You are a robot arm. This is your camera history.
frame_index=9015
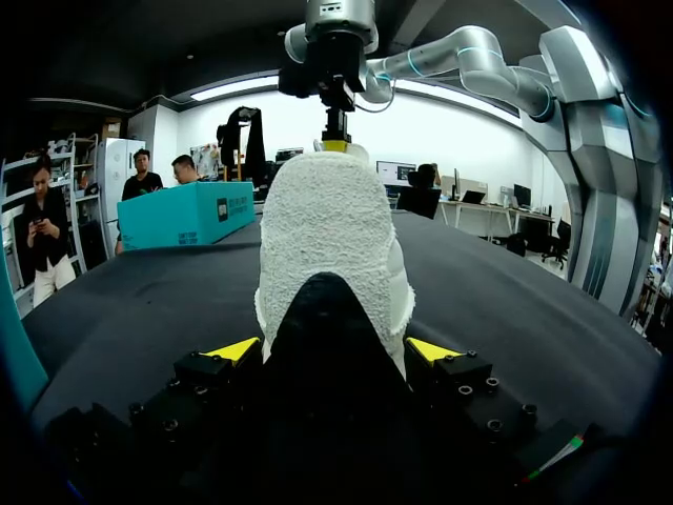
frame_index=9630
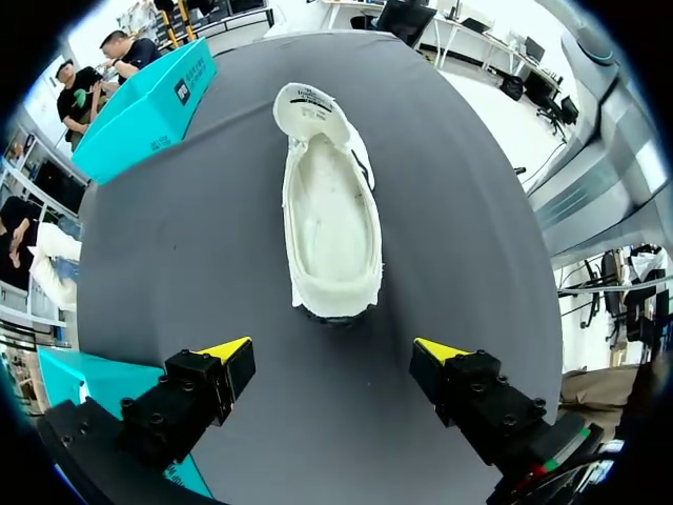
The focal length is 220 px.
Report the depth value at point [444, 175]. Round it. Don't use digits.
One foot.
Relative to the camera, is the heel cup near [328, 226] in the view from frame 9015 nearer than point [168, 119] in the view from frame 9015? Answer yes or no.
Yes.
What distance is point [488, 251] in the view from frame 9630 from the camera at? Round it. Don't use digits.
One foot.
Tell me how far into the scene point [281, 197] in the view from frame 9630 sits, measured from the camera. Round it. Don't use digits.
One foot.
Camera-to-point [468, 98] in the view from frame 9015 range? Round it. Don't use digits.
Seven feet.
